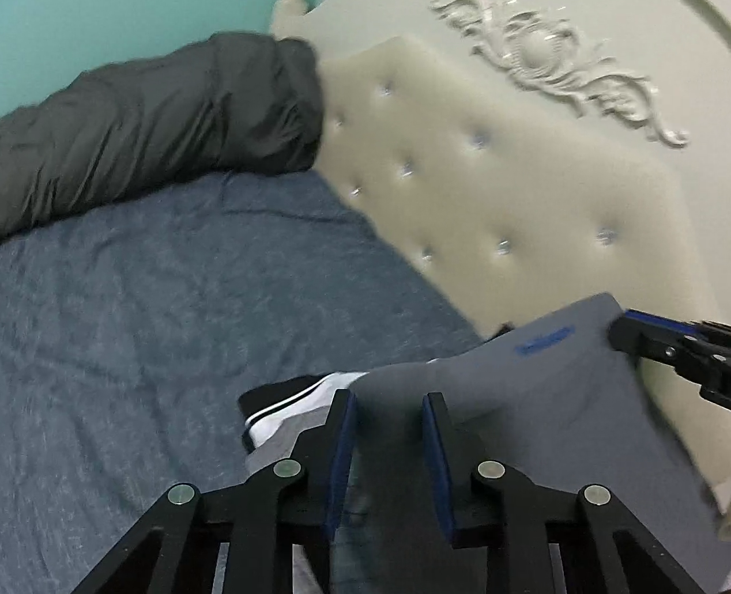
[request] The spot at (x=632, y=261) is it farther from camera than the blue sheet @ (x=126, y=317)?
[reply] no
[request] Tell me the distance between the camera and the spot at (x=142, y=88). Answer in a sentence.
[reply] From where the picture was taken, the spot at (x=142, y=88) is about 47.2 cm away.
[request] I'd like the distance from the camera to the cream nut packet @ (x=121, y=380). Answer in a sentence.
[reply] No cream nut packet in view, so I can't say.
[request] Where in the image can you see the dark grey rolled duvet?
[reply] (x=126, y=127)
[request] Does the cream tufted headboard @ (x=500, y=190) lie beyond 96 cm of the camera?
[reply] no
